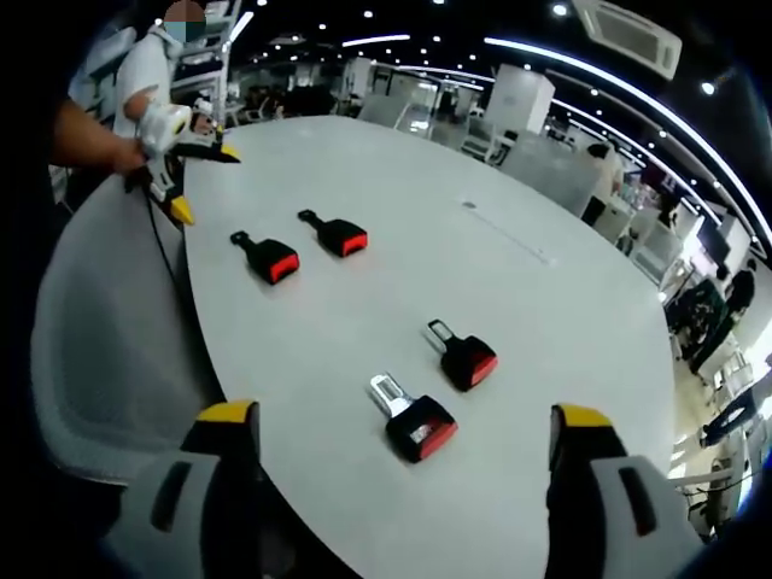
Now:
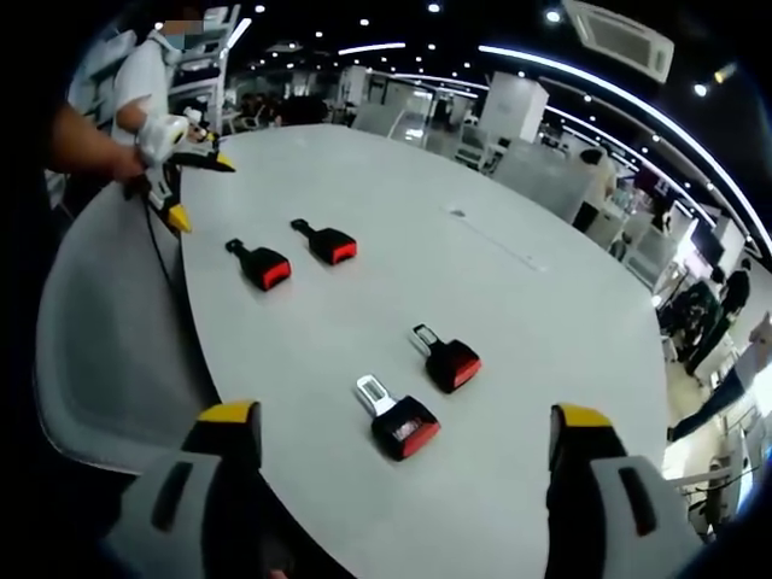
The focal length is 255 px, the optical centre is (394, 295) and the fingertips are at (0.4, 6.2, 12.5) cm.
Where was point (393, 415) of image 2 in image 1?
[409, 416]
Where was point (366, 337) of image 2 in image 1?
[378, 332]
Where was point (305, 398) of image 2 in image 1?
[316, 398]
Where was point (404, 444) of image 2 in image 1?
[421, 446]
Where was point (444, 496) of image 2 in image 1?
[459, 498]
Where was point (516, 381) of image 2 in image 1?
[531, 378]
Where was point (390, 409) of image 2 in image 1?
[406, 409]
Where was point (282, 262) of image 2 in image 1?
[290, 254]
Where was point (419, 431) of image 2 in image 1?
[436, 432]
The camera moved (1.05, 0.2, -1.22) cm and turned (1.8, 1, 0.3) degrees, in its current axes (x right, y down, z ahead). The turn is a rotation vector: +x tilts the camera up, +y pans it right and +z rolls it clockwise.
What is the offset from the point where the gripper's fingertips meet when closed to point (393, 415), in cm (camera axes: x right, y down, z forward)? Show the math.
Match in image 1: (409, 416)
Lens distortion: too large to triangulate
Depth ≈ 20.6 cm
Right of the camera ≈ -0.1 cm
Down from the camera ≈ 10.5 cm
From the fingertips = (right, down, depth) − fingertips = (-0.1, 10.5, 20.6) − (0.4, 6.2, 12.5) = (-0.5, 4.3, 8.1) cm
If I closed now, would that point be between the fingertips? no
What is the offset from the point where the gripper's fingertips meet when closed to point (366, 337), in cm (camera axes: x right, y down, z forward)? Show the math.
Match in image 1: (378, 332)
Lens distortion: small
Corrected for the turn = (378, 332) rotated by (-1.8, -1, -0.3) degrees = (374, 340)
Disparity in x = 374 − 366 = 8 px, too small to triangulate
Depth ≈ 29.4 cm
Right of the camera = (x − centre x) × depth / focal length = (366 − 394) × 29.4 / 255 = -3.2 cm
Down from the camera = (y − centre y) × depth / focal length = (337 − 295) × 29.4 / 255 = 4.8 cm
From the fingertips = (right, down, depth) − fingertips = (-3.2, 4.8, 29.4) − (0.4, 6.2, 12.5) = (-3.6, -1.4, 16.9) cm
If I closed now, would that point be between the fingertips? no
